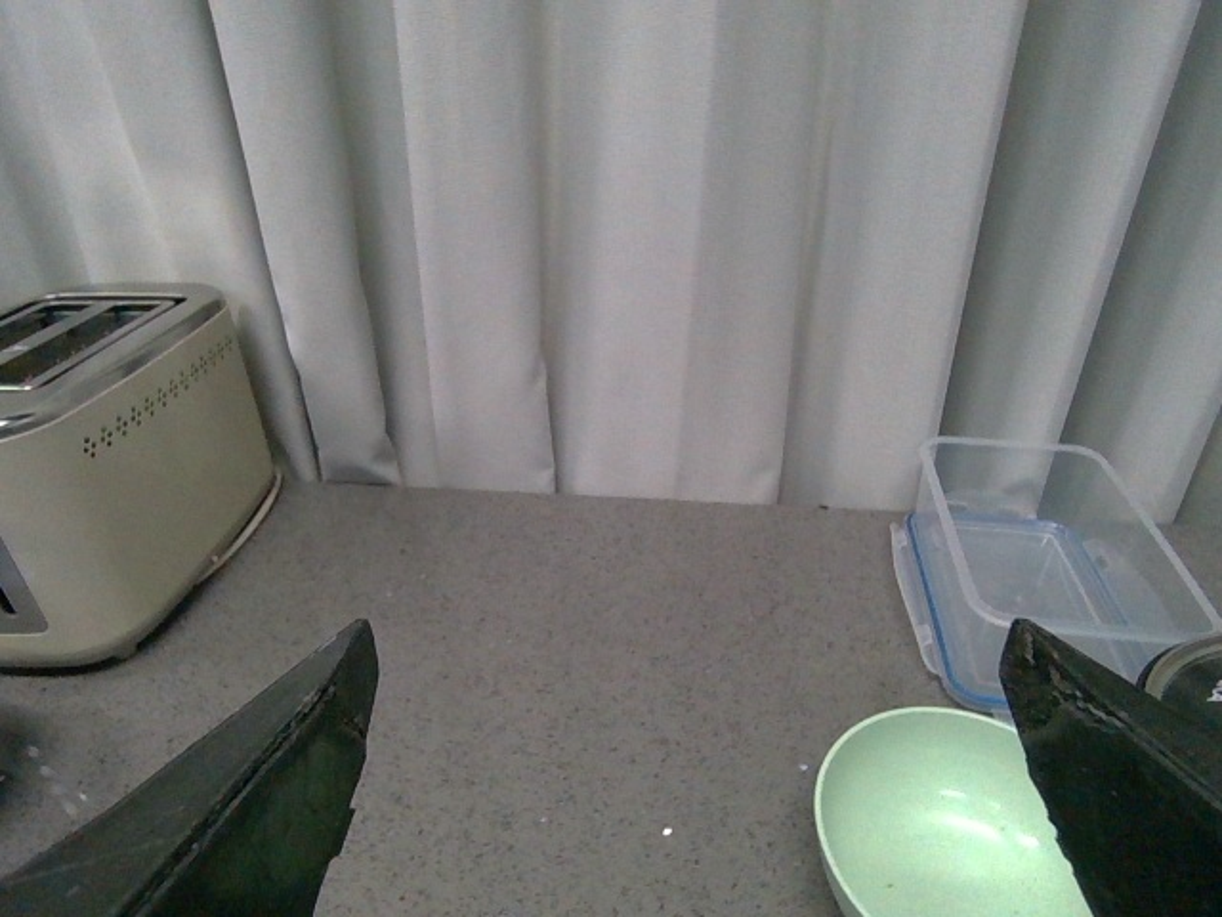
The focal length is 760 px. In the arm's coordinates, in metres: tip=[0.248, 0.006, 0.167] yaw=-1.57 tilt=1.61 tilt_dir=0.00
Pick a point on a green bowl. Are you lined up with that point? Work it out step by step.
Green bowl: pixel (944, 820)
Where the gripper would land if lowered vertically: below the picture
Offset right in the picture ≈ 0.151 m
Offset up in the picture ≈ 0.175 m
Picture right, in the arm's axes = (cos(yaw), sin(yaw)) = (cos(-1.57), sin(-1.57)) = (0.001, -1.000)
Picture up, in the arm's axes = (-sin(yaw), cos(yaw)) = (1.000, 0.001)
Move = offset right * picture right + offset up * picture up = 0.151 * (0.001, -1.000) + 0.175 * (1.000, 0.001) = (0.175, -0.151) m
Target = tip + move = (0.248, 0.006) + (0.175, -0.151) = (0.423, -0.145) m
Length of the move = sqrt(0.175^2 + (-0.151)^2) = 0.231 m
Lined up (within 0.02 m)? 0.231 >= 0.02, so no
